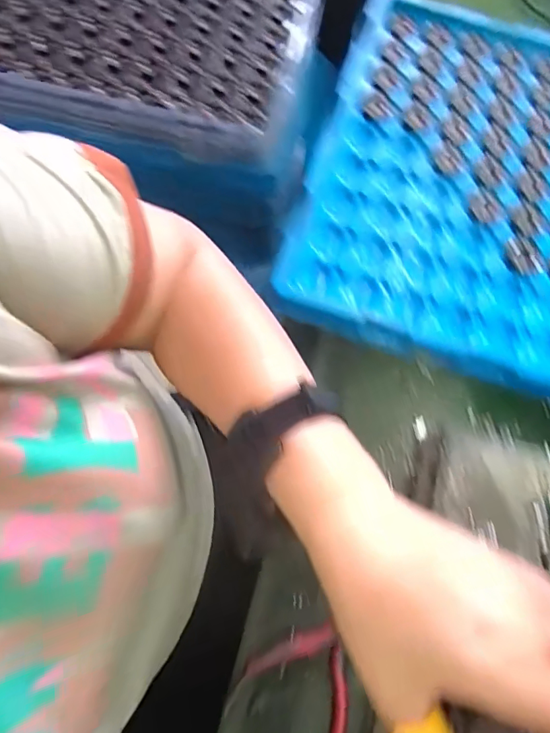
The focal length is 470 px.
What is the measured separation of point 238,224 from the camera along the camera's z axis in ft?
1.803

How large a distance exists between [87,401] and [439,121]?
1.318ft

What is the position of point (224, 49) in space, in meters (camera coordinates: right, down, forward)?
(-0.055, -0.351, 0.474)

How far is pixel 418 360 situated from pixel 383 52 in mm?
315

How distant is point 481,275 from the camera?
385 millimetres

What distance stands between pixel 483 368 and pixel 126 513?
27.9 cm

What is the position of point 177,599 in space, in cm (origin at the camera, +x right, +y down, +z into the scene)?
(-7.4, 17.6, 38.9)

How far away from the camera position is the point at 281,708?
0.308m

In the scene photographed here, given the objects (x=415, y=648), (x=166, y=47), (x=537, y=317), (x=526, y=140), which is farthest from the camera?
(x=166, y=47)

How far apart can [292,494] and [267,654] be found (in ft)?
0.443

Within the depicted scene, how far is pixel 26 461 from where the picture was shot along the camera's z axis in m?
0.197

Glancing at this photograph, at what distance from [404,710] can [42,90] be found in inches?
22.51

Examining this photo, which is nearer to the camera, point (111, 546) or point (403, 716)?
point (403, 716)

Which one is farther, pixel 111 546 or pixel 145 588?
pixel 145 588

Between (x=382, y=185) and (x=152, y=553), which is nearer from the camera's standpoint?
(x=152, y=553)

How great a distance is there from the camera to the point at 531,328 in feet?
1.233

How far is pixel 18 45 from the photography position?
0.465 metres

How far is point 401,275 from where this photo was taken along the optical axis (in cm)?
38.5

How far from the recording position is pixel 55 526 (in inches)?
8.55

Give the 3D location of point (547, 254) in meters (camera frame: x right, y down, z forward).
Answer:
(0.236, -0.100, 0.387)

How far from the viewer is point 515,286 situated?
382mm

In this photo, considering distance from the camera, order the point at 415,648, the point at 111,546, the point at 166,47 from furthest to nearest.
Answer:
the point at 166,47, the point at 111,546, the point at 415,648

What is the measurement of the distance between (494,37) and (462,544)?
0.502m
